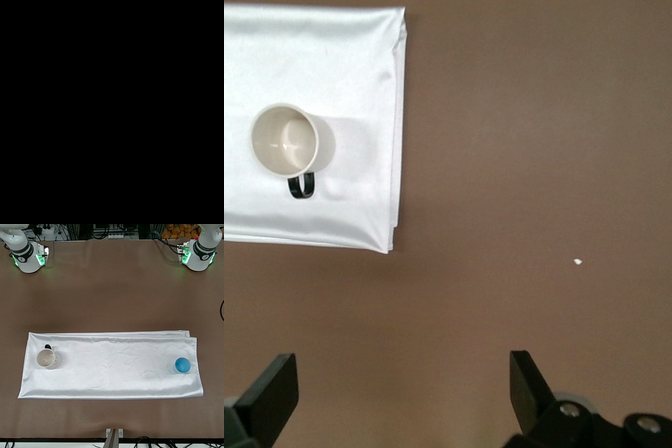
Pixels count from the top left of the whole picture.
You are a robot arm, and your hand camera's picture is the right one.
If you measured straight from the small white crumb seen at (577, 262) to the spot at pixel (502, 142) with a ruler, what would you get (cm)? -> about 21.5 cm
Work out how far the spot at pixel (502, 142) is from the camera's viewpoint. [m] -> about 0.531 m
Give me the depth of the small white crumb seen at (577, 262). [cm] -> about 56.0 cm
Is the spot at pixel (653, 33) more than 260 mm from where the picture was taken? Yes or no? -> yes
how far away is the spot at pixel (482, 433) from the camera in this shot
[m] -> about 0.613 m
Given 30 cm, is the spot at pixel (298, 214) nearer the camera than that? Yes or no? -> no
